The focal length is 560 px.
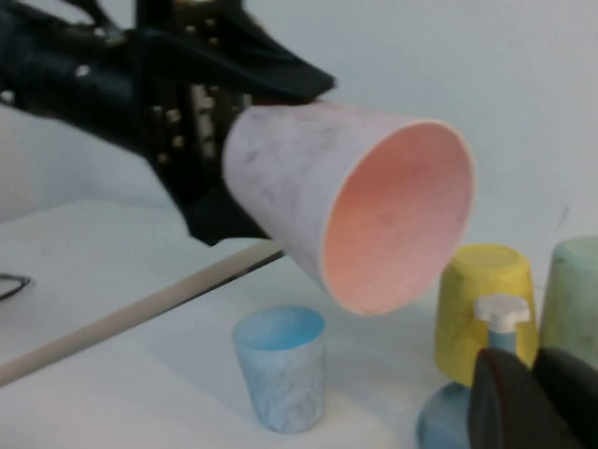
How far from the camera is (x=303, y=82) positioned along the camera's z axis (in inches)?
9.12

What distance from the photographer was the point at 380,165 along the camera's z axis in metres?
0.232

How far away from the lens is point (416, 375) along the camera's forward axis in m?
0.522

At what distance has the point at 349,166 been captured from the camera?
0.596 feet

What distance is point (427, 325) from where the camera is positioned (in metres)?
0.595

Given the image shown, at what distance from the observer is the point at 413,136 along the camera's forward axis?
0.211 metres

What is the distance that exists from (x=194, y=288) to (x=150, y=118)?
597 millimetres

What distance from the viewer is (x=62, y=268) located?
3.017 feet

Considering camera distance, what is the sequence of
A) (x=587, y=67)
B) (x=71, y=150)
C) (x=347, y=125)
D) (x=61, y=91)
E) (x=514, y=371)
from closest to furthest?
(x=514, y=371) → (x=347, y=125) → (x=61, y=91) → (x=587, y=67) → (x=71, y=150)

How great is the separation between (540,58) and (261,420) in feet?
1.469

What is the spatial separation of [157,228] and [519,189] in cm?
64.8

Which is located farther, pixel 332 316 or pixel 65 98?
pixel 332 316

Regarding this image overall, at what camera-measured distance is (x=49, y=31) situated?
11.44 inches

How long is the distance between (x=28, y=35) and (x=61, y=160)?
106.4 cm

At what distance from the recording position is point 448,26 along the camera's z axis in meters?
0.619

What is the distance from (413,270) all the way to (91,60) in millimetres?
185

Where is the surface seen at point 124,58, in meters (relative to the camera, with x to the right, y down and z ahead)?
(-0.080, -0.083, 0.271)

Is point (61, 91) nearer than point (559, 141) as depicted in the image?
Yes

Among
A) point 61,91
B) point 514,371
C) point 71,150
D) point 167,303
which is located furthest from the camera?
point 71,150

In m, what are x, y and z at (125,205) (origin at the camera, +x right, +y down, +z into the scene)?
(-0.349, -0.054, 1.190)

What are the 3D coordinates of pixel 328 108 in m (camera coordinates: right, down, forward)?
(0.015, -0.048, 0.220)

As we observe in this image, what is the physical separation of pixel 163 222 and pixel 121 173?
178mm

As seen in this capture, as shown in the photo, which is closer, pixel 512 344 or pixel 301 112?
pixel 301 112
